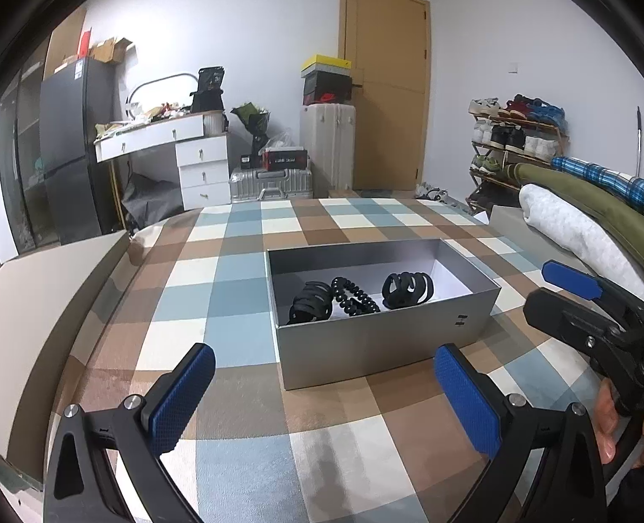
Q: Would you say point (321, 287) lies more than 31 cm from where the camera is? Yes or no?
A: No
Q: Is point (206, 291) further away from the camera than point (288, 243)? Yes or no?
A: No
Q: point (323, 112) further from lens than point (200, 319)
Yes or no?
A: Yes
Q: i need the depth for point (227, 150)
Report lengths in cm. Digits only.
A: 145.0
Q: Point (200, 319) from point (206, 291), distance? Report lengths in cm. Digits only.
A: 4.7
